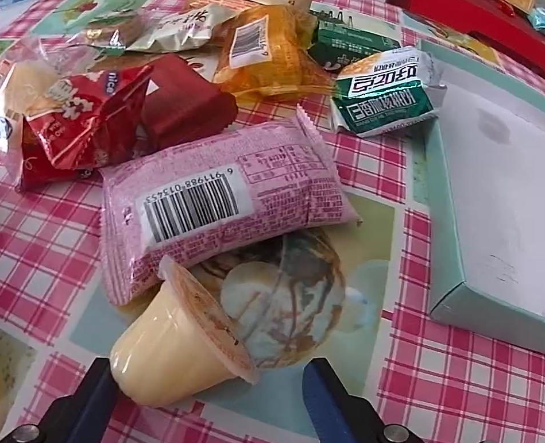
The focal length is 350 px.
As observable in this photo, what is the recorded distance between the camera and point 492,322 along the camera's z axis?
0.406 ft

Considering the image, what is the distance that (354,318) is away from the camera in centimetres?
13.7

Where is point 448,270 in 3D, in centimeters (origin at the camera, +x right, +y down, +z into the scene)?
(7.0, 1.7, 12.7)

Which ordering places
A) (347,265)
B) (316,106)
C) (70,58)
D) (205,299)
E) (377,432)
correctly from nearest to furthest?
1. (377,432)
2. (205,299)
3. (347,265)
4. (316,106)
5. (70,58)

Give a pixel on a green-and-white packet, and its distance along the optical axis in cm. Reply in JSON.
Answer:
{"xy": [388, 96], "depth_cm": 17.3}

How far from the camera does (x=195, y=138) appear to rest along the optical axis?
164 millimetres

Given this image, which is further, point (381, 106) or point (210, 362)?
point (381, 106)

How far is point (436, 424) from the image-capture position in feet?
0.371

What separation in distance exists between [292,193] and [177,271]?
0.051m

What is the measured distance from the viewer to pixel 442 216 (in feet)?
0.486

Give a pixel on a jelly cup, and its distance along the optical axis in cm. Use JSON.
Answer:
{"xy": [178, 349], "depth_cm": 9.3}

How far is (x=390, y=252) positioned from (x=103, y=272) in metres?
0.127

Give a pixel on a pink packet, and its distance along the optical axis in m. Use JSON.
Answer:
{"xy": [224, 205], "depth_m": 0.125}

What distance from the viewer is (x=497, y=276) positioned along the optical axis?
6.05 inches

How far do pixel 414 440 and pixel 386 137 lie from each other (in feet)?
0.575

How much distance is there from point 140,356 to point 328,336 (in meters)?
0.071

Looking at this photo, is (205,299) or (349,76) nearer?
(205,299)

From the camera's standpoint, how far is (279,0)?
25.3 cm

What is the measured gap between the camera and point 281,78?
195 millimetres

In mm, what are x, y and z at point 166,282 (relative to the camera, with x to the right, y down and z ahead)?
(-32, 19, 103)

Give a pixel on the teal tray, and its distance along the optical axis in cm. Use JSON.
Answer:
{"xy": [454, 311], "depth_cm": 12.7}
